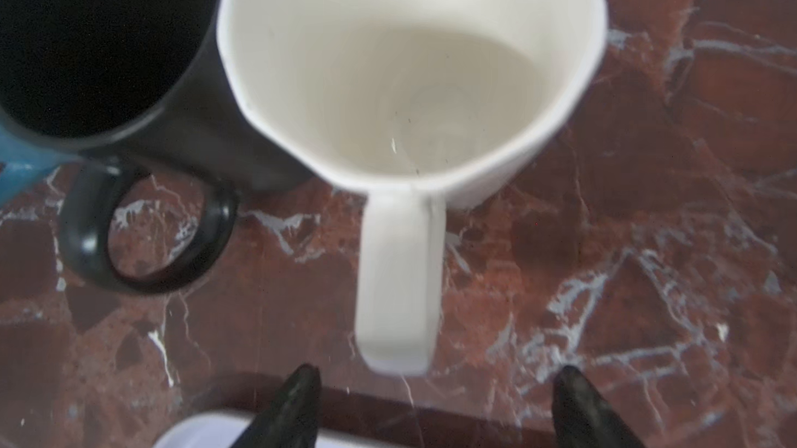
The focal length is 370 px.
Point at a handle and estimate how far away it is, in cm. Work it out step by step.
Pixel: (403, 219)
Edges: (358, 281), (441, 285)
Apparent size = √((441 − 358)² + (285 − 281)²) = 83 px
Physical size ≈ 1.8 cm
Depth = focal length × physical size / apparent size = 370 × 1.8 / 83 = 8.0 cm
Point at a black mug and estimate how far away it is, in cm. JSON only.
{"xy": [100, 74], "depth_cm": 13.7}
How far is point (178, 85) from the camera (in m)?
0.097
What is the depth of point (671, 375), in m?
0.158
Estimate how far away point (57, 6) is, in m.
0.123
